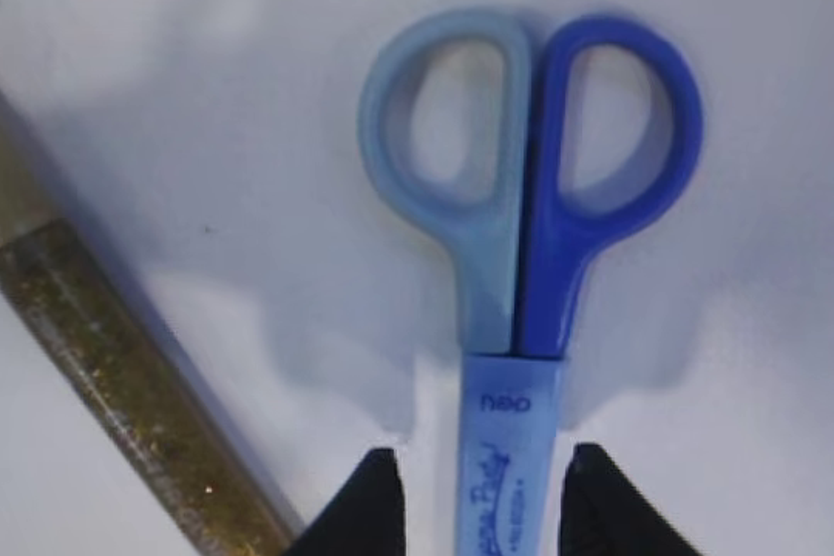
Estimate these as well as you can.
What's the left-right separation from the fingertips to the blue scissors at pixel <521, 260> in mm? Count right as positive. +7
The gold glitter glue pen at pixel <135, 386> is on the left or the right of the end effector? left
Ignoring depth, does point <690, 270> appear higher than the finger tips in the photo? yes
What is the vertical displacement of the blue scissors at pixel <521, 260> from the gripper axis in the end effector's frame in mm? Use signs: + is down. -30
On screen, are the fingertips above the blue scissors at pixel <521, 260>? no
